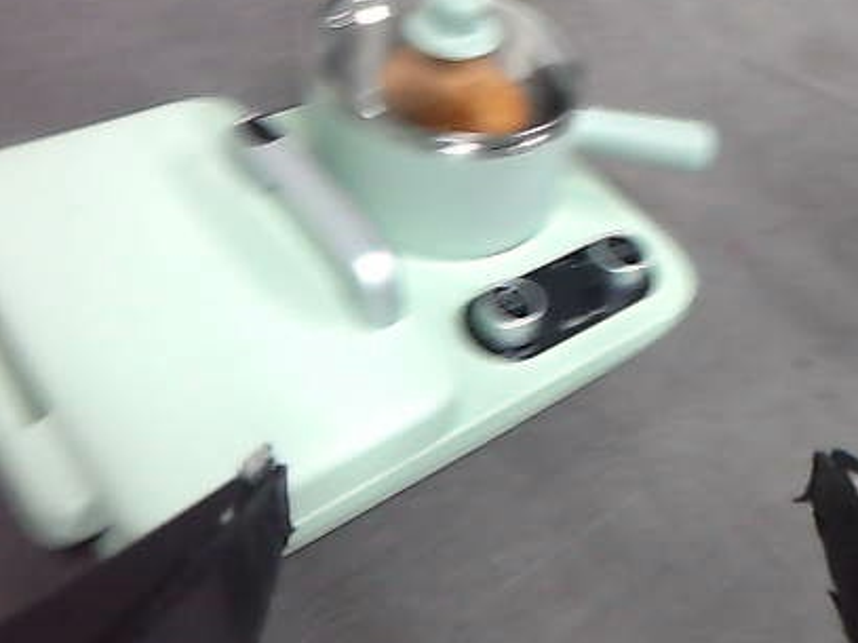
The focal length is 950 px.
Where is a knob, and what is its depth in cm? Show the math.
Position in the image: (507, 317)
Endpoints: (474, 334), (548, 297)
Span in the image = sqrt((548 - 474)**2 + (334 - 297)**2) = 83 px
Actual span ~ 4.6 cm
Depth = focal length * actual span / span in the image = 950 * 4.6 / 83 = 52.7 cm
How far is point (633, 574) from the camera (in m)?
0.50
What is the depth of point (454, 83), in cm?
53.0
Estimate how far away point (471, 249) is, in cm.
54.3
